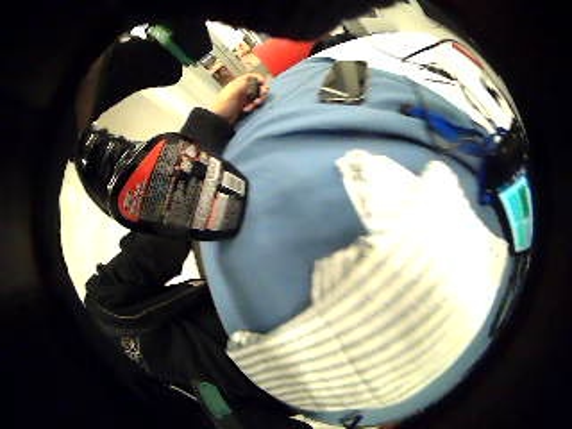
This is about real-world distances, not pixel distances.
**Question:** For the log: distance between pixel (313, 213) and pixel (311, 231)?
**Answer:** 1.2 cm.

**Question:** Between pixel (277, 177) and pixel (313, 213), which is at greater depth?
**Answer:** Pixel (277, 177).

**Question:** How far off is pixel (360, 129) from pixel (277, 177)?
**Answer:** 8.6 cm.

